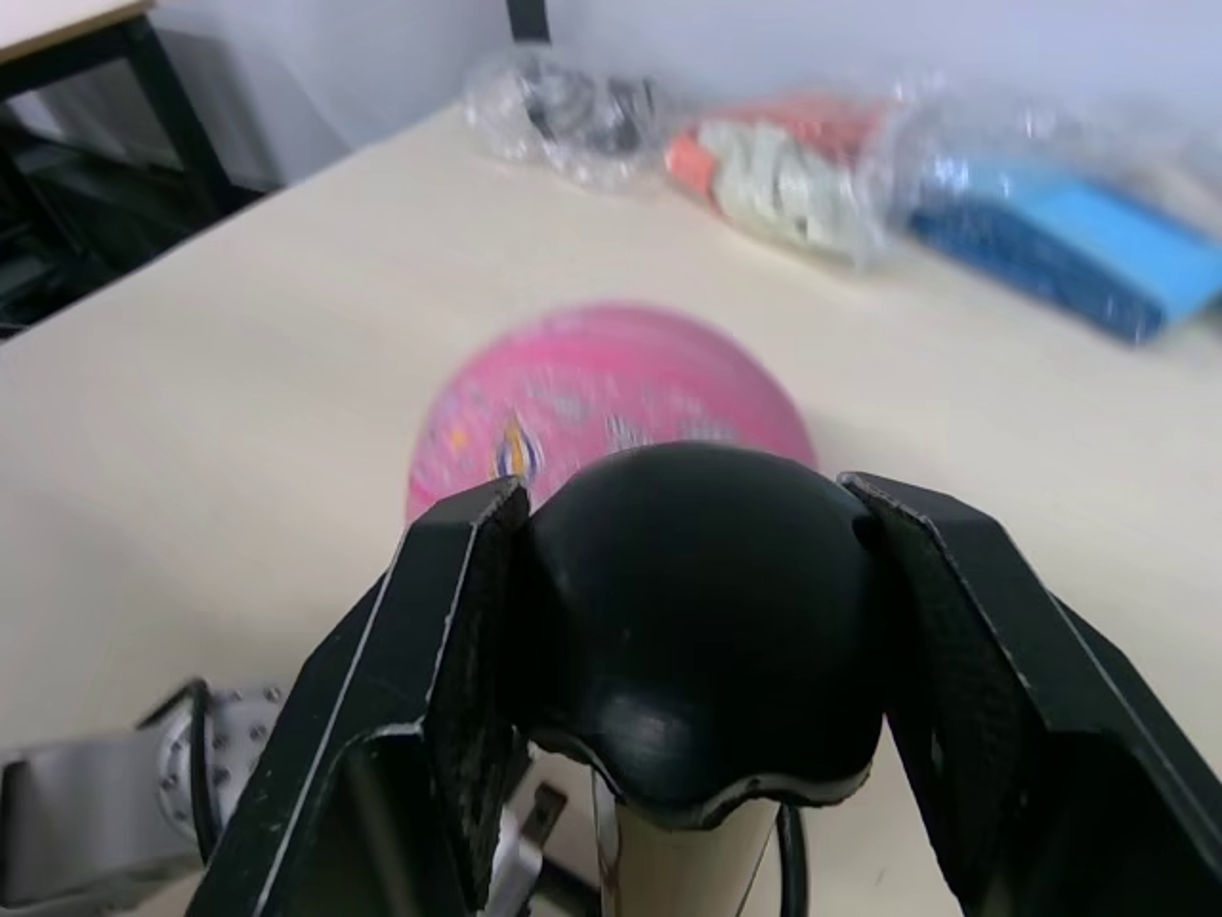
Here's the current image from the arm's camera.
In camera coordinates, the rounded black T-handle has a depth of 0.074 m.
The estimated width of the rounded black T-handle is 0.038 m.
